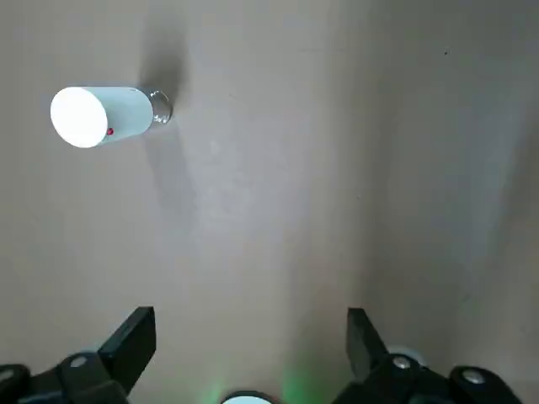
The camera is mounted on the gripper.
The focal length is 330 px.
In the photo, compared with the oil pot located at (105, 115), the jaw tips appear lower.
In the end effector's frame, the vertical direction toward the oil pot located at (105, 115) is up.
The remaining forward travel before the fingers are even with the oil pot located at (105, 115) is 18.2 cm.
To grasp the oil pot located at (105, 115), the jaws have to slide left.
